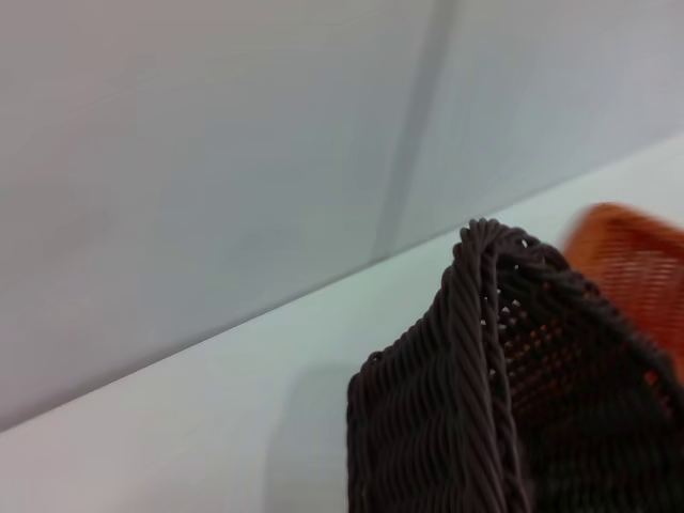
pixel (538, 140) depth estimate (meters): 0.63
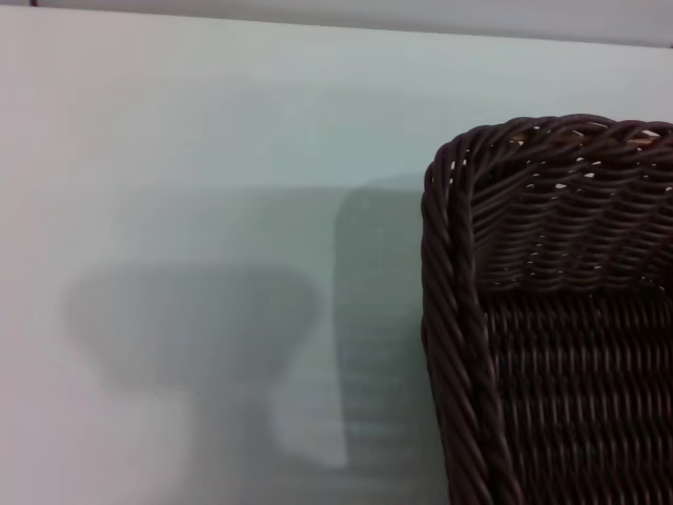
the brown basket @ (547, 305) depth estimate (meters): 0.32
